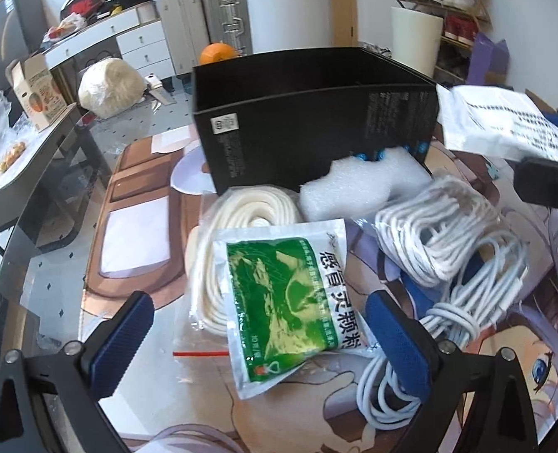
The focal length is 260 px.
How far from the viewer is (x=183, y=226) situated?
16.5 cm

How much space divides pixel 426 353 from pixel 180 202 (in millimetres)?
178

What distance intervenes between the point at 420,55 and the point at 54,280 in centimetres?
50.1

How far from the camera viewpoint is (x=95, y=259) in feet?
0.491

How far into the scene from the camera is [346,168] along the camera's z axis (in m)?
0.156

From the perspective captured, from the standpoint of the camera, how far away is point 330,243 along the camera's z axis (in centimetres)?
12.5

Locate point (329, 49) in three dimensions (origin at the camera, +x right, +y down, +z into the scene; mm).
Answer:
(52, -172, 204)

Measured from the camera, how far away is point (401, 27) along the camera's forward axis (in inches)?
9.85

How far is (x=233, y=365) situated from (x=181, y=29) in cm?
192.9

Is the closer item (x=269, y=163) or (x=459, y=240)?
(x=459, y=240)

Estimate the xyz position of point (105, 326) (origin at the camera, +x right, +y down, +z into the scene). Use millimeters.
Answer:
(-61, 37, 71)

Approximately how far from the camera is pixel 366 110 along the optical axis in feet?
0.460

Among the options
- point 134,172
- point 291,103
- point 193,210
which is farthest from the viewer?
point 134,172

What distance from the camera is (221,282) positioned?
0.113m

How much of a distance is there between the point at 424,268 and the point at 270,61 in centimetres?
20.9

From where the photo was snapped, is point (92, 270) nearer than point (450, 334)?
No

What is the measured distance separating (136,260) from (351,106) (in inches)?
6.52

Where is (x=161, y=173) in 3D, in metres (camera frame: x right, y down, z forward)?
(-0.104, -0.047, 0.206)

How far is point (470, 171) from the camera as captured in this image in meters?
0.188

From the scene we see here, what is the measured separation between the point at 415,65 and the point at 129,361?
17.40 inches

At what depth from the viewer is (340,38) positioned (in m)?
2.000

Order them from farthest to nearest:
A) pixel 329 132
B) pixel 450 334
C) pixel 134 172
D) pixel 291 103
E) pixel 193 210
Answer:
pixel 134 172, pixel 193 210, pixel 329 132, pixel 291 103, pixel 450 334

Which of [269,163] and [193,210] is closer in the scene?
[269,163]
